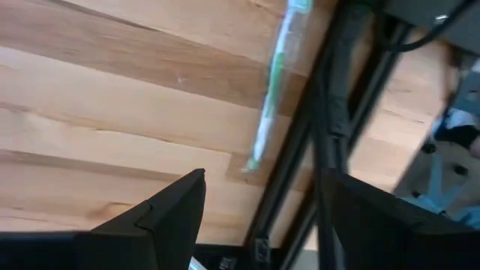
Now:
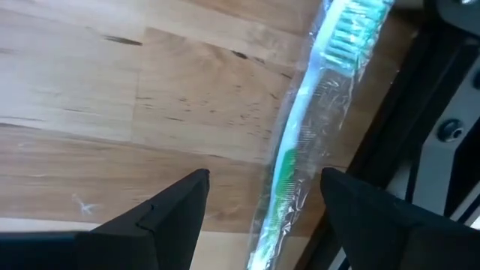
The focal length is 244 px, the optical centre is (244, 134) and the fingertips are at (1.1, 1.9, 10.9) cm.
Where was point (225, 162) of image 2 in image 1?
[248, 61]
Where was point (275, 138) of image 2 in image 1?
[272, 48]
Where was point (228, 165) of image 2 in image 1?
[249, 62]
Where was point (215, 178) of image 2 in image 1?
[243, 70]
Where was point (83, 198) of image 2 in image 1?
[181, 73]
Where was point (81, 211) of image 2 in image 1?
[178, 81]
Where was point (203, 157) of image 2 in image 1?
[239, 57]
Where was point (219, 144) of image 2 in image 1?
[247, 50]
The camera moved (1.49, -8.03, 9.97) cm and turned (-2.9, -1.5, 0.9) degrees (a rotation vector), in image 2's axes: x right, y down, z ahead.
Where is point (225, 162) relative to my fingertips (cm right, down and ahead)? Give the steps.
Same point in image 1: (248, 61)
Lens distortion: small
Without the rotation = (248, 61) rotated by (2.9, 1.5, -0.9) degrees = (253, 47)
Shift in y = 47 − 162 = -115 px
Pixels from centre = 47 − 134 = -87 px
Depth = (focal length × move down − pixels from centre × move ahead) ÷ shift = (244 × (-8.03) − (-87) × 9.97) ÷ (-115) = (-1959.32 − (-867.39)) ÷ (-115) = -1091.93 ÷ (-115) = 9.5 cm
Right of the camera = (x − centre x) × depth ÷ focal length = (225 − 244) × 9.5 ÷ 244 = -0.7 cm
Down from the camera = (y − centre y) × depth ÷ focal length = (162 − 134) × 9.5 ÷ 244 = 1.1 cm
Offset = (right, down, depth) − fingertips = (-0.7, 1.1, 9.5) − (1.1, 1.9, 10.9) = (-1.8, -0.8, -1.4) cm
If I closed now, would that point be between the fingertips? maybe
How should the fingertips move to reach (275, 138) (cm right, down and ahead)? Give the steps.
Same point in image 1: (272, 48)
Lens distortion: small
Without the rotation = (272, 48) rotated by (2.9, 1.5, -0.9) degrees = (278, 33)
Shift in y = 33 − 138 = -105 px
Pixels from centre = 33 − 134 = -101 px
Depth = (focal length × move down − pixels from centre × move ahead) ÷ shift = (244 × (-8.03) − (-101) × 9.97) ÷ (-105) = (-1959.32 − (-1006.97)) ÷ (-105) = -952.35 ÷ (-105) = 9.1 cm
Right of the camera = (x − centre x) × depth ÷ focal length = (275 − 244) × 9.1 ÷ 244 = 1.2 cm
Down from the camera = (y − centre y) × depth ÷ focal length = (138 − 134) × 9.1 ÷ 244 = 0.1 cm
Offset = (right, down, depth) − fingertips = (1.2, 0.1, 9.1) − (1.1, 1.9, 10.9) = (0.1, -1.8, -1.8) cm
If I closed now, would that point be between the fingertips? no
